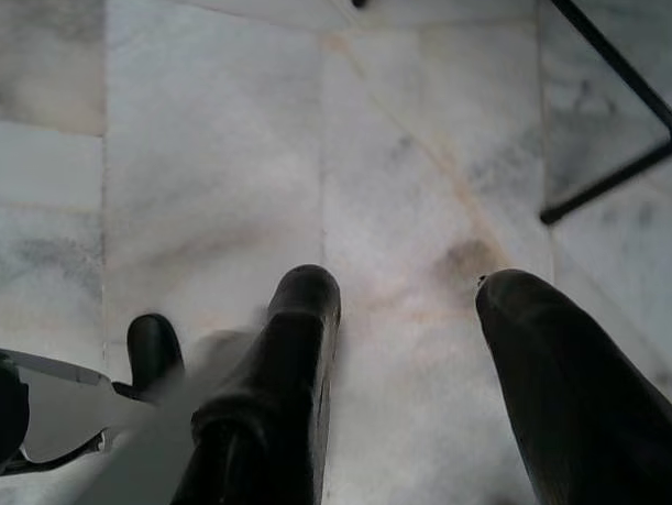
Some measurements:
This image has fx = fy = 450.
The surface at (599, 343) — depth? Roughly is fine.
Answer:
Around 3 inches.
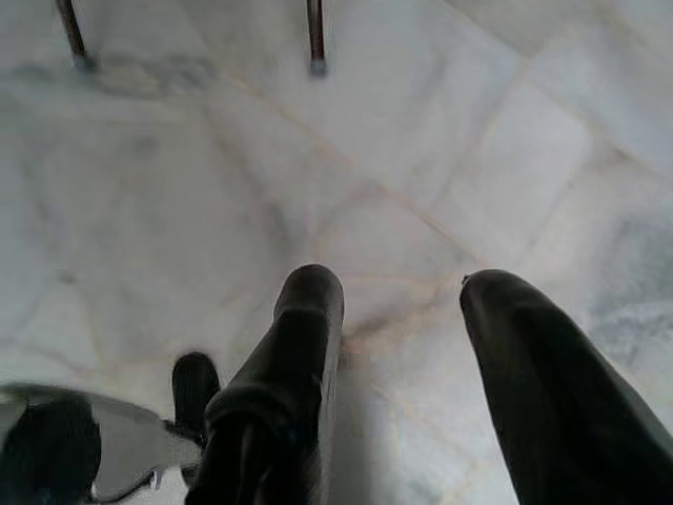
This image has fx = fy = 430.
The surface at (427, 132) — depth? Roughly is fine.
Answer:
Around 24 inches.
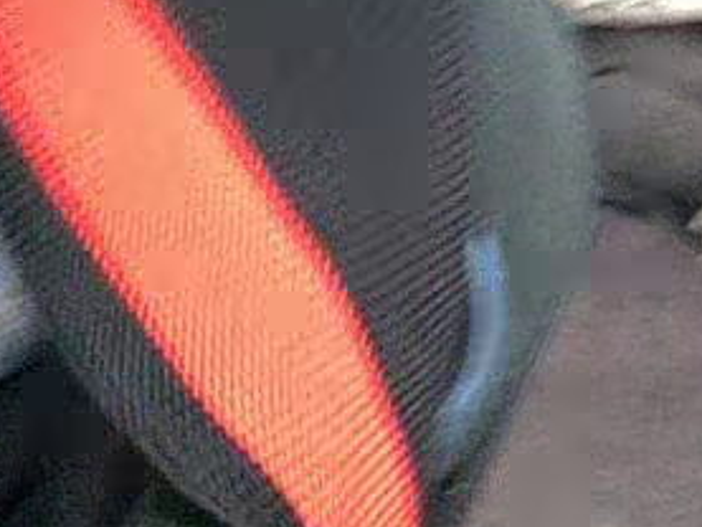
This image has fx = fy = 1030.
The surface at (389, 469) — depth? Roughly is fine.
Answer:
Around 3 inches.
